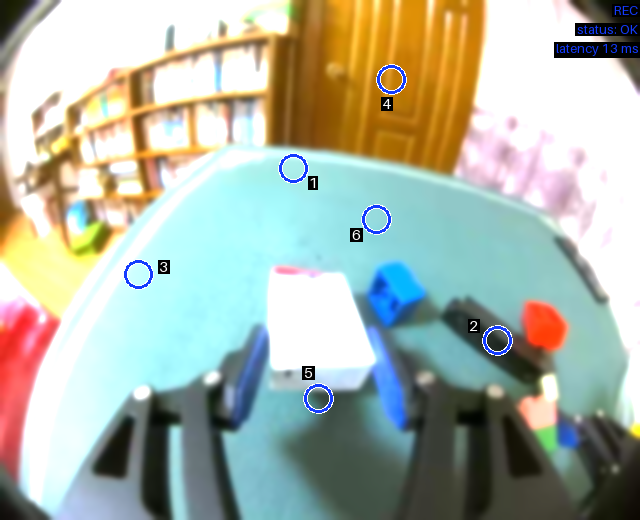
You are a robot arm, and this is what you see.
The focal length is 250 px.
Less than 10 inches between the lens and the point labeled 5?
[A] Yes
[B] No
A
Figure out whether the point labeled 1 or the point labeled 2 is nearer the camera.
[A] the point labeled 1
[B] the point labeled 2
B
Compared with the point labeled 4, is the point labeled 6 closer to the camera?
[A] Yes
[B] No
A
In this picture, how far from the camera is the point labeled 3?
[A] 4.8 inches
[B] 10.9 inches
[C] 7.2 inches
C
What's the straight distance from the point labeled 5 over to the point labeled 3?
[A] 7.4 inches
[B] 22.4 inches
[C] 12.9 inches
A
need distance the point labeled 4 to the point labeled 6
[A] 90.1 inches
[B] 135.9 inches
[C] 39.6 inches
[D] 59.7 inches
C
